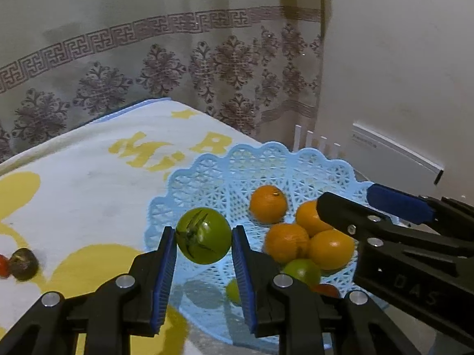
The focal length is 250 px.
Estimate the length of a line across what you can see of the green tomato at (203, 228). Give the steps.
Physical size ≈ 2.9 cm
Endpoints: (203, 207), (203, 264)
Apparent size = 264 - 207 = 57 px
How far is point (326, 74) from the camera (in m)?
0.86
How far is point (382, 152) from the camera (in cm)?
78.3
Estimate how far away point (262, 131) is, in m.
0.94
